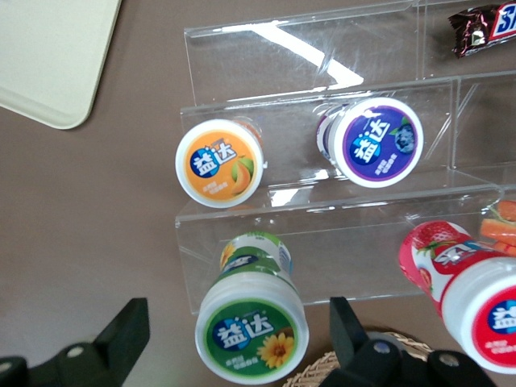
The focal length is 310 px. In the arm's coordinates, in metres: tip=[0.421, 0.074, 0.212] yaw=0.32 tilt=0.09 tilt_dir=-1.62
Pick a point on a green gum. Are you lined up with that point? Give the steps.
Green gum: pixel (251, 326)
Spot straight below the gripper: (242, 300)
Gap right in the picture ≈ 0.006 m
Gap up in the picture ≈ -0.008 m
Picture right, in the arm's axes = (cos(yaw), sin(yaw)) = (cos(0.32), sin(0.32)) = (0.949, 0.315)
Picture up, in the arm's axes = (-sin(yaw), cos(yaw)) = (-0.315, 0.949)
Move = gap right × picture right + gap up × picture up = 0.006 × (0.949, 0.315) + (-0.008) × (-0.315, 0.949) = (0.008, -0.006) m
New position = tip + move = (0.421, 0.074) + (0.008, -0.006) = (0.429, 0.068) m
Distance to move = √(0.008² + (-0.006)²) = 0.010 m
Lined up (within 0.02 m)? 0.010 < 0.02, so yes
